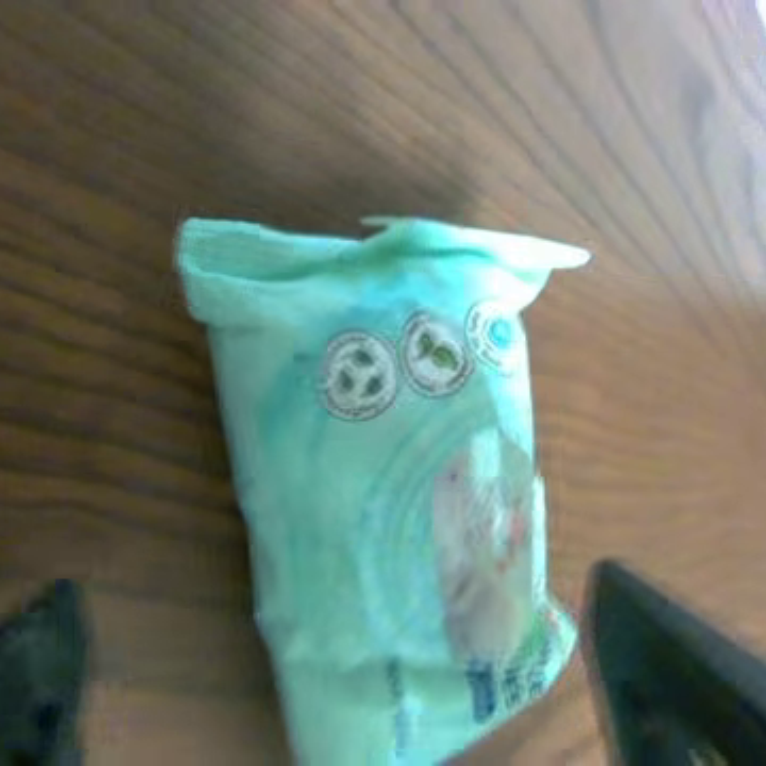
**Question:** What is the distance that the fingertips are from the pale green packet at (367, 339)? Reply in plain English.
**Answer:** I estimate 4.5 centimeters.

